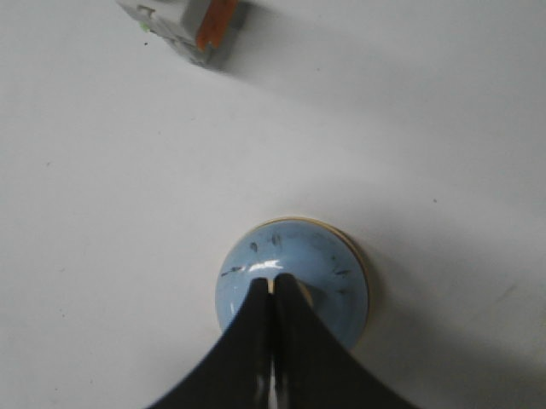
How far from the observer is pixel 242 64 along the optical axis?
8.01 inches

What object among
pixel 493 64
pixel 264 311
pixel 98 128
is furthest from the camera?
pixel 98 128

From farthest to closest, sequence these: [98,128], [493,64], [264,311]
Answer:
[98,128] → [493,64] → [264,311]

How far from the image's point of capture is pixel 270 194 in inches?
7.64

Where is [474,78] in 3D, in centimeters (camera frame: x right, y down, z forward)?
(9.1, -5.1, 18.8)

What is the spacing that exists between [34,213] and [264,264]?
0.421 feet

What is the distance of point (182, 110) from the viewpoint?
20.5 centimetres

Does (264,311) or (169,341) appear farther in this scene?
(169,341)

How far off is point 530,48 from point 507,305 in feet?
0.366

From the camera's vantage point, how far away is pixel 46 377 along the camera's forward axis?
198 mm

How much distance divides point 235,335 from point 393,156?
0.429 ft

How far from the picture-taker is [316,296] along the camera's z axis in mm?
149

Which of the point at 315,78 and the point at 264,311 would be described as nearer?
the point at 264,311

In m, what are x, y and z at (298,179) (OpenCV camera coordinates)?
(0.013, -0.007, 0.193)

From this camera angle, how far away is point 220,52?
0.206 meters

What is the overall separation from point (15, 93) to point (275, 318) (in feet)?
0.652

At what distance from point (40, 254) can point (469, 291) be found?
198 mm

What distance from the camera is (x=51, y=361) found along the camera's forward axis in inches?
7.82

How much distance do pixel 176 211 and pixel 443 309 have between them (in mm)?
126

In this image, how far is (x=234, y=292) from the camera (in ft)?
0.510

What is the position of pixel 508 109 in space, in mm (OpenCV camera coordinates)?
(103, -37, 185)

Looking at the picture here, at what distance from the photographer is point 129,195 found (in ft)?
0.668

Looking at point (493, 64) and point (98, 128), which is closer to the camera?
point (493, 64)
